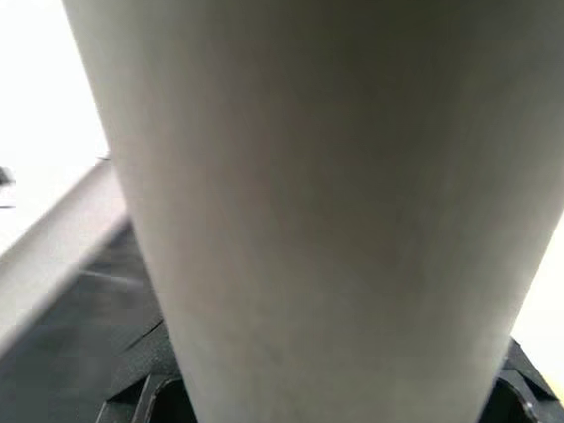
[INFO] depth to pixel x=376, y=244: 1.6 in
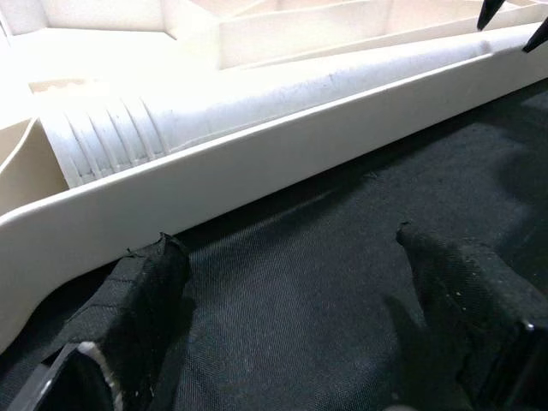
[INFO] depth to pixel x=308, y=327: 4.5 in
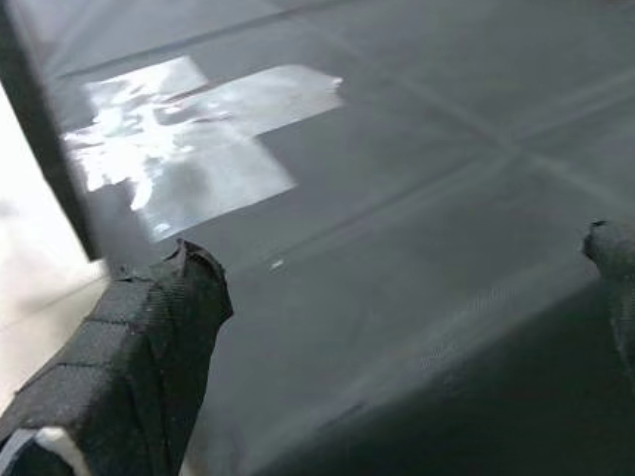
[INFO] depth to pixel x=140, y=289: 3.4 in
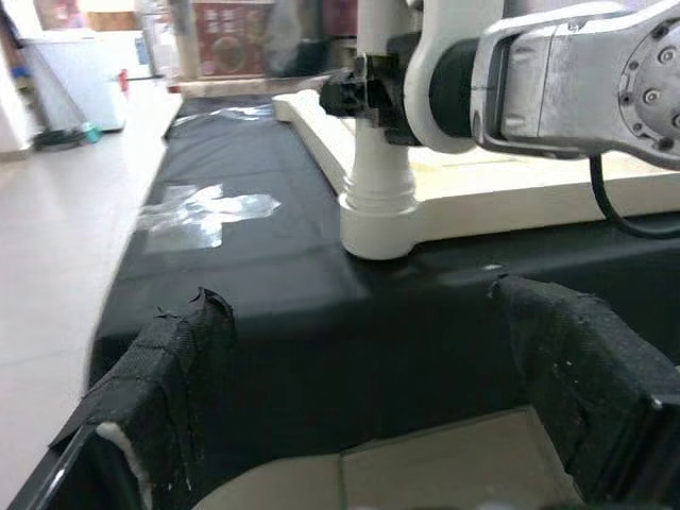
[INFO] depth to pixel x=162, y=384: 2.8 in
